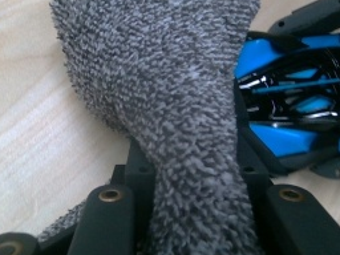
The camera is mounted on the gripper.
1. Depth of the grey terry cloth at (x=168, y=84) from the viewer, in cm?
Somewhere near 8.2 cm.
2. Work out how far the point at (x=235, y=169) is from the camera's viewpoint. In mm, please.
I'd say 73 mm.
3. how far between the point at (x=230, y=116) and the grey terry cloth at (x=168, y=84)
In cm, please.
Approximately 2.0 cm.
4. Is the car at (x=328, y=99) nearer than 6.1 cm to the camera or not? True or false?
False
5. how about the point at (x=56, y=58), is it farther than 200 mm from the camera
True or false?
False
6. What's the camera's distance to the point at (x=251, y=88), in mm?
It's about 119 mm away.
